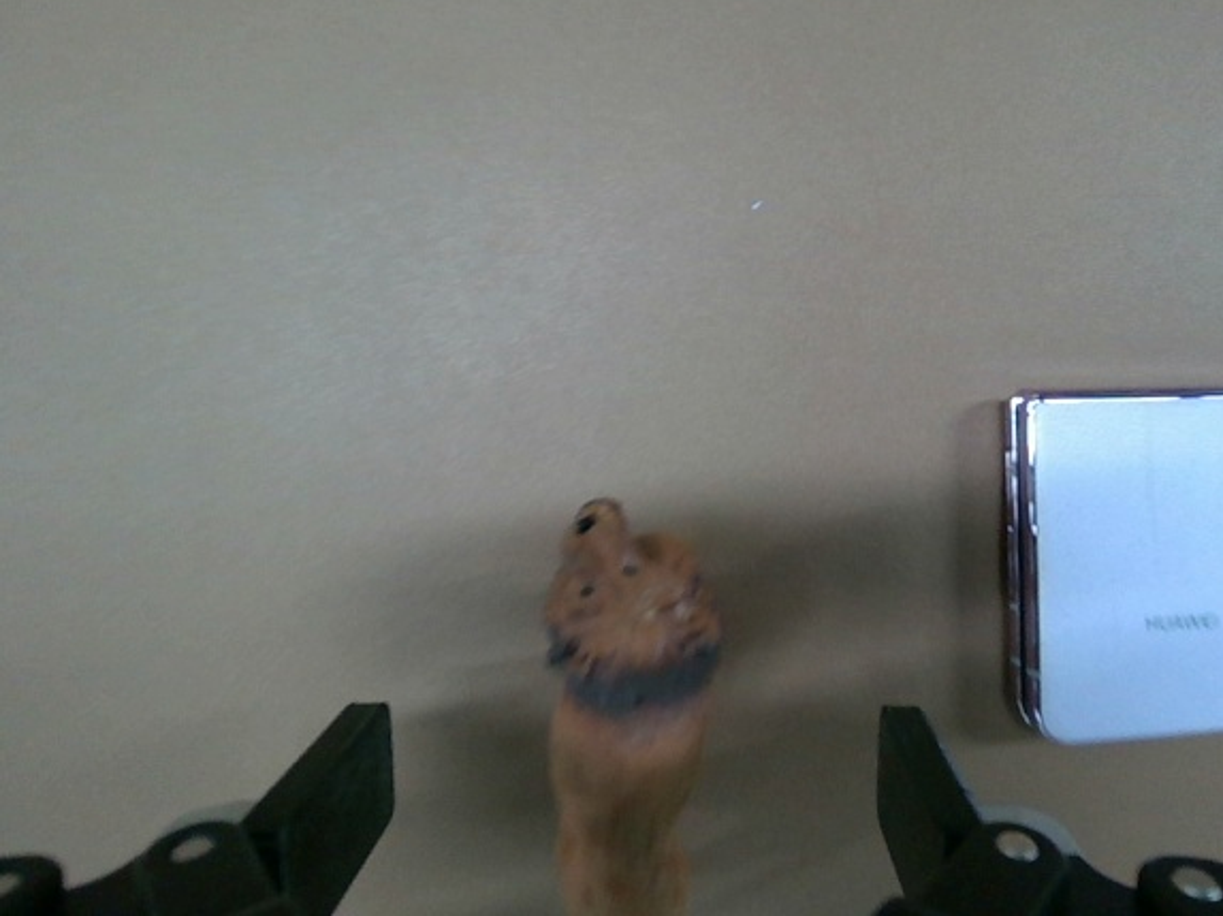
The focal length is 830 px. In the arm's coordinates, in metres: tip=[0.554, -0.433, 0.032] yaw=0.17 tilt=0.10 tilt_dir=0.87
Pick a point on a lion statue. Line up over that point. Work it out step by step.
Lion statue: pixel (624, 712)
Going straight down, the gripper lands at: (637, 725)
Error right in the image ≈ -0.002 m
Error up in the image ≈ 0.010 m
Image right, in the arm's axes = (cos(yaw), sin(yaw)) = (cos(0.17), sin(0.17)) = (0.986, 0.169)
Image up, in the arm's axes = (-sin(yaw), cos(yaw)) = (-0.169, 0.986)
Move = error right × image right + error up × image up = -0.002 × (0.986, 0.169) + 0.010 × (-0.169, 0.986) = (-0.004, 0.010) m
Goal = tip + move = (0.554, -0.433) + (-0.004, 0.010) = (0.550, -0.423) m
Distance to move = √((-0.004)² + 0.010²) = 0.011 m
Lined up before moving (within 0.02 m)? 0.011 < 0.02, so yes
